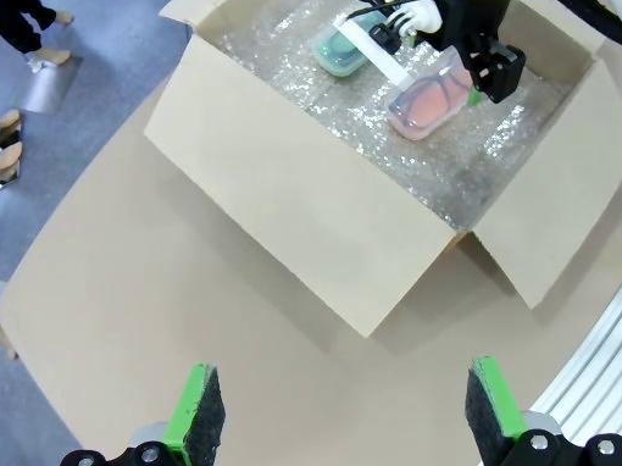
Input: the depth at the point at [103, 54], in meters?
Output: Around 1.684 meters.
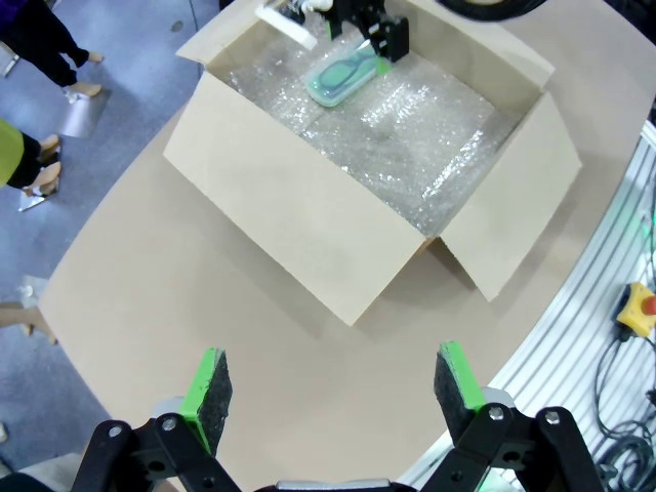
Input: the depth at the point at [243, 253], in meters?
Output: Around 0.482 meters.
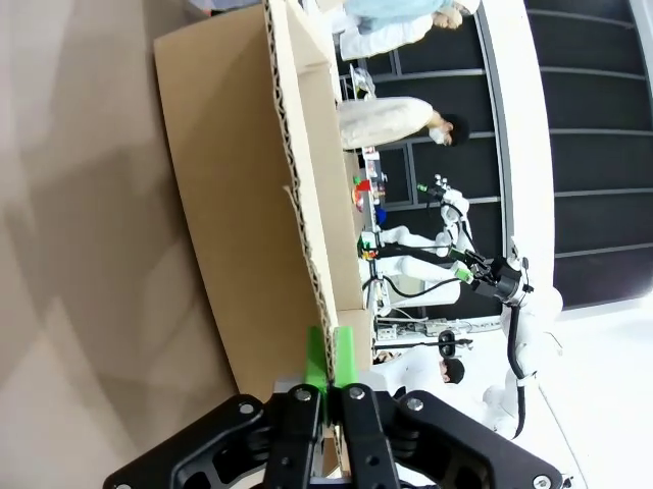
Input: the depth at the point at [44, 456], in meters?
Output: Around 0.112 meters.
